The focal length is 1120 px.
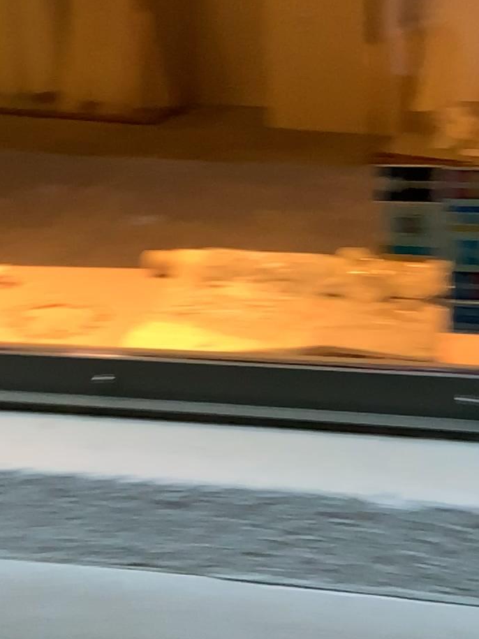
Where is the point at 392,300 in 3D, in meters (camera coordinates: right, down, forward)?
(0.25, -0.03, 1.87)

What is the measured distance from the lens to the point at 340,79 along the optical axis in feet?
14.1

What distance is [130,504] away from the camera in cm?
159

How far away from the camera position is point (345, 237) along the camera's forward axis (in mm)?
3641

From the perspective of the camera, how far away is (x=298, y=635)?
1.61 metres

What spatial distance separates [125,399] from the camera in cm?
173

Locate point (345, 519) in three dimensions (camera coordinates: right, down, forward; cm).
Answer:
(14, 27, 154)

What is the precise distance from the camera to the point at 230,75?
172 inches

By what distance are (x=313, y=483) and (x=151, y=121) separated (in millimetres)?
3152

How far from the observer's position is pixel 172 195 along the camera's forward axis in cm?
407

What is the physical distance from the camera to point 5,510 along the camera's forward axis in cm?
164

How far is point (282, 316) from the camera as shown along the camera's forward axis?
1.84 metres

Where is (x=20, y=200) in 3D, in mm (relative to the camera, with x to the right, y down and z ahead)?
(-811, -438, 4080)
